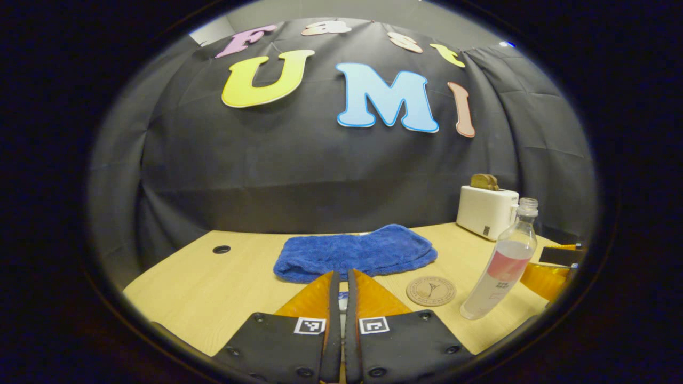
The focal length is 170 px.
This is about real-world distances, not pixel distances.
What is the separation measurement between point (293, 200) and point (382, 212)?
30.7 centimetres

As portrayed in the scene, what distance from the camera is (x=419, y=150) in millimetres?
556

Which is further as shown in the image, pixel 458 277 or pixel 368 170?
pixel 368 170

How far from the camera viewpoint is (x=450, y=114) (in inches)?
20.95

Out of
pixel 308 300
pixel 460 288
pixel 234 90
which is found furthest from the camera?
pixel 234 90

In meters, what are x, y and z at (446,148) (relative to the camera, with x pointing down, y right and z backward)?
(-0.214, 0.413, -0.558)

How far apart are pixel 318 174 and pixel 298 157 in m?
0.089

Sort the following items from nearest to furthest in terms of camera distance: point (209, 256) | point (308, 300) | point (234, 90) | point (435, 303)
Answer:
point (308, 300) < point (435, 303) < point (209, 256) < point (234, 90)

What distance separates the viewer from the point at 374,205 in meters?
0.571

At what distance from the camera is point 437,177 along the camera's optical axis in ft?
1.899

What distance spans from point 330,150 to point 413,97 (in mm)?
410

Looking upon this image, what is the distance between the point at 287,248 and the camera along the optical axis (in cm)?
39.5

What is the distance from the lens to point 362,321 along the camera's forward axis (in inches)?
2.46

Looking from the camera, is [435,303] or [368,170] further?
[368,170]

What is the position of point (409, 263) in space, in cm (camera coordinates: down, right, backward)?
(16.7, 14.8, -32.5)

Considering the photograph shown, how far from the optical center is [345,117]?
1.667 feet

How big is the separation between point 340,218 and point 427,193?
13.42 inches

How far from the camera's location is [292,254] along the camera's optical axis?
34.0cm

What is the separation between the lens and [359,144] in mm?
530

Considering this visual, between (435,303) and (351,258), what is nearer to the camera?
(435,303)

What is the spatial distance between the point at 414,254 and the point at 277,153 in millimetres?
502

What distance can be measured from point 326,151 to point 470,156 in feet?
2.030

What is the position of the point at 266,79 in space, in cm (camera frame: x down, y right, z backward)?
(-47.0, -26.5, -42.2)
